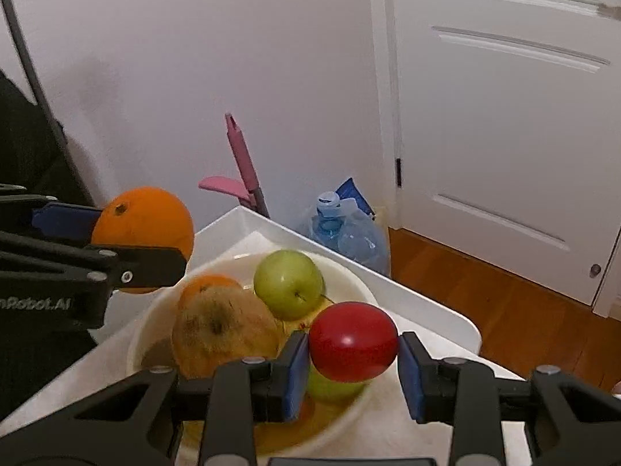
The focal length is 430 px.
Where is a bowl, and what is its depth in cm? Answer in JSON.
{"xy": [148, 347], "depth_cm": 32.0}
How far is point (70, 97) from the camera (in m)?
0.633
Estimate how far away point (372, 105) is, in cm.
134.3
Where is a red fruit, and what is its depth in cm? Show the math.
Pixel: (352, 337)
Opposite edges: (353, 302), (353, 382)
Span in the image = 382 - 302 = 80 px
Physical span ~ 2.7 cm
Depth = focal length * physical span / span in the image = 430 * 2.7 / 80 = 14.5 cm
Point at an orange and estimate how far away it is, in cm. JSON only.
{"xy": [142, 217], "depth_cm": 19.3}
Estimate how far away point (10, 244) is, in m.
0.122
